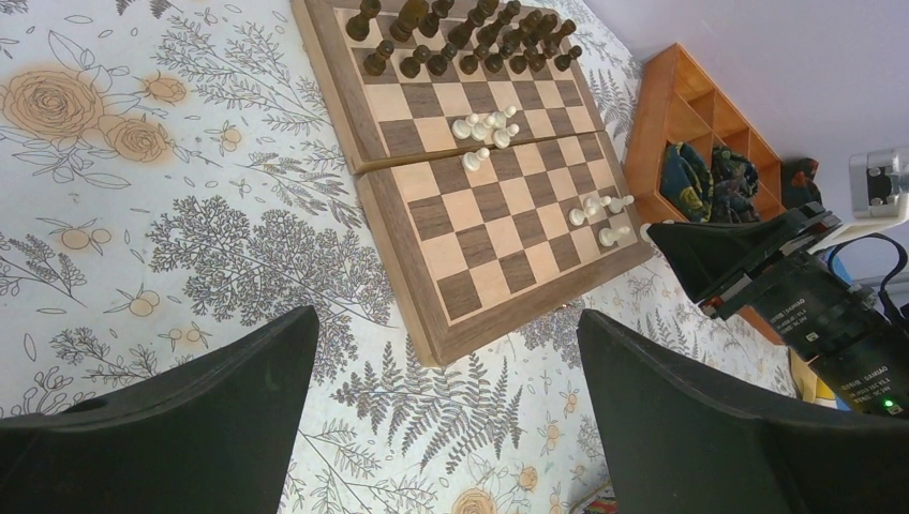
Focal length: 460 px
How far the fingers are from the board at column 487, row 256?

21.2 centimeters

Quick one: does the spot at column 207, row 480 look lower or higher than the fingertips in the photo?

lower

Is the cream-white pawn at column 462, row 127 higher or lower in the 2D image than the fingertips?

higher

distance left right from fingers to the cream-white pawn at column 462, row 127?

right: 0.6 centimeters

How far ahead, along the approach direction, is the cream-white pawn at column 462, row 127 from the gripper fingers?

23.8 centimeters

